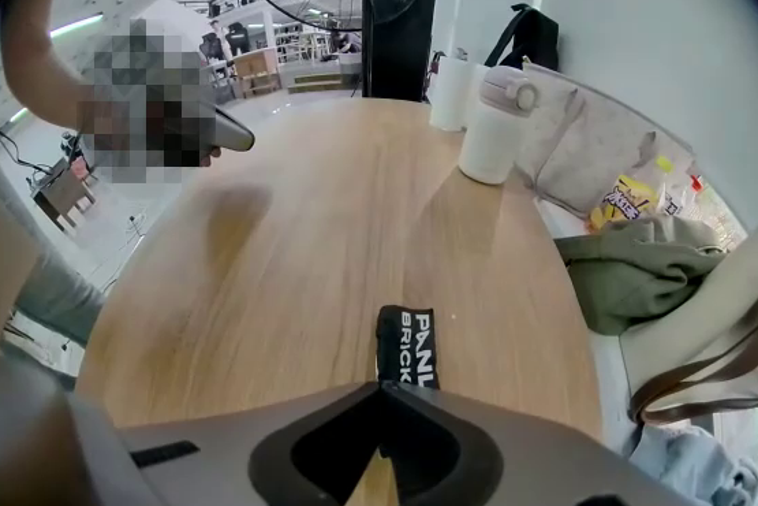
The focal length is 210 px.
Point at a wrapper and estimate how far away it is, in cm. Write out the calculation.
Location: (407, 341)
Edges: (377, 347), (434, 347)
Apparent size = 434 - 377 = 57 px
True size ≈ 3.7 cm
Depth = focal length * true size / apparent size = 210 * 3.7 / 57 = 13.6 cm
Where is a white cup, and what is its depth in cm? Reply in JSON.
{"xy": [495, 140], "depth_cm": 18.6}
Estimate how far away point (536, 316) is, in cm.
14.3
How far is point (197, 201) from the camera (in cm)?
20.9
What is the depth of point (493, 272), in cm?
16.3
